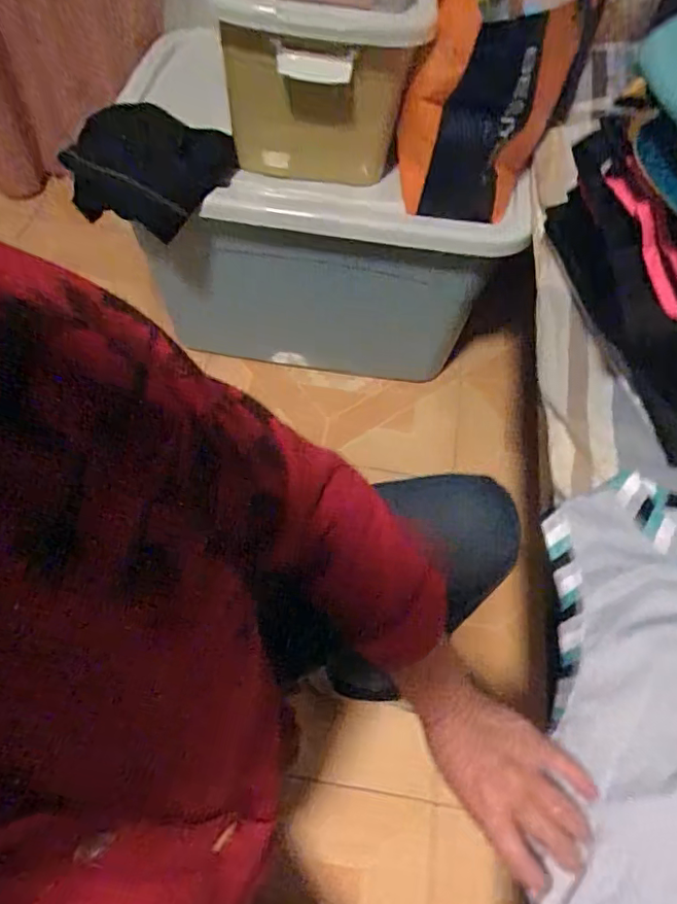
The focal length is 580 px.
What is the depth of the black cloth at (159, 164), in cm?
82.4
